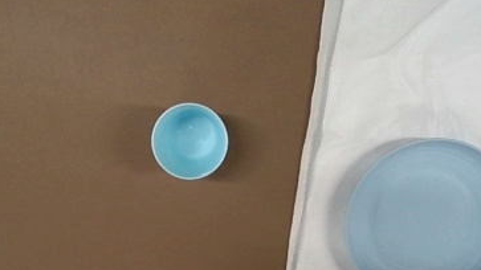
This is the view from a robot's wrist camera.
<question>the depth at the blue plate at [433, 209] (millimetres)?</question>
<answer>Its depth is about 597 mm.</answer>
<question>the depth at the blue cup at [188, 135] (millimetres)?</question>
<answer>Its depth is about 586 mm.</answer>
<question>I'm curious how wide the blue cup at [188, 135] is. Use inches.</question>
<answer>Best guess: 3 in.</answer>
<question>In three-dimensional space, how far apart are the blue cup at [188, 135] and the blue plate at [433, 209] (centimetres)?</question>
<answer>That's roughly 30 cm.</answer>
